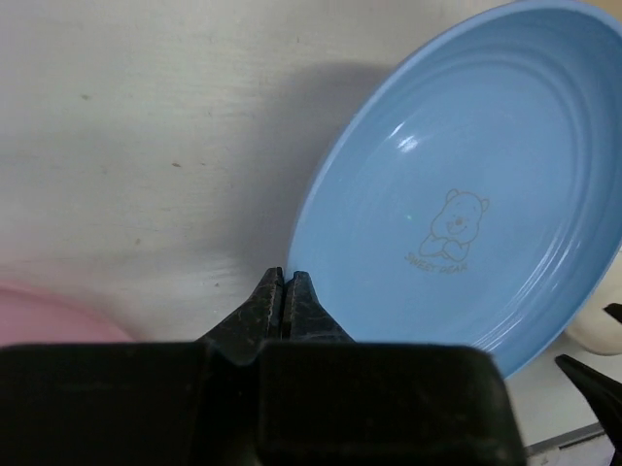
Work out how far point (223, 95) is from the camera's viewpoint.
A) 15 in
B) 3 in
C) 2 in
D) 7 in

D

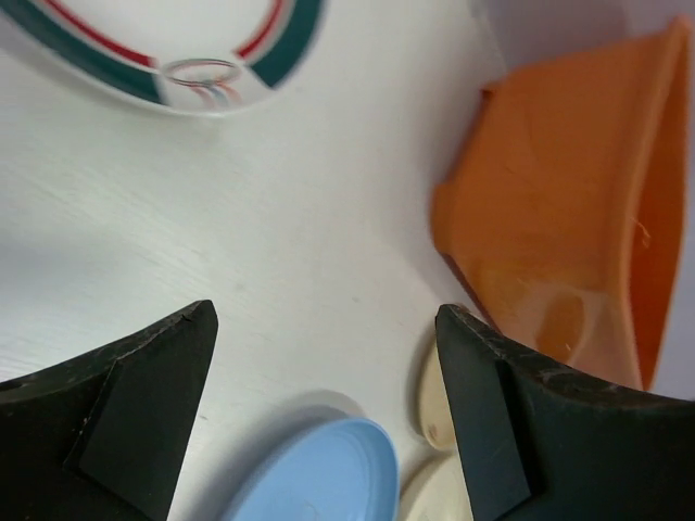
Work out how far point (49, 254) is from the camera's viewpoint.
A) 7 in
B) 11 in
C) 15 in
D) 5 in

A

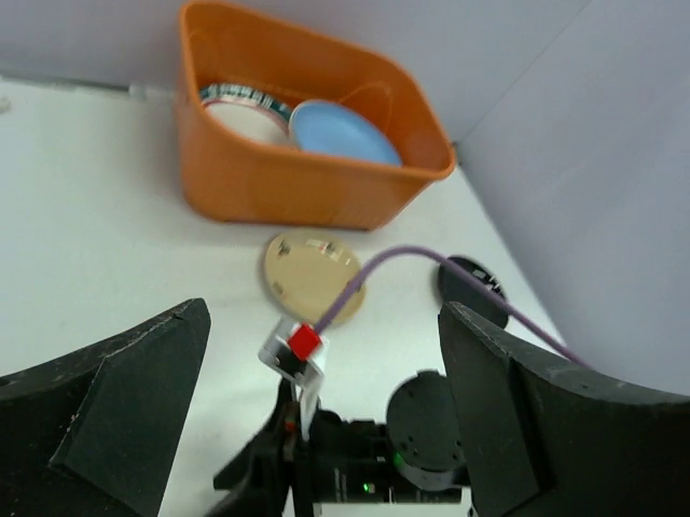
Work out how far point (44, 461) is from the camera's viewpoint.
A) 22 in
B) 5 in
C) 11 in
D) 3 in

D

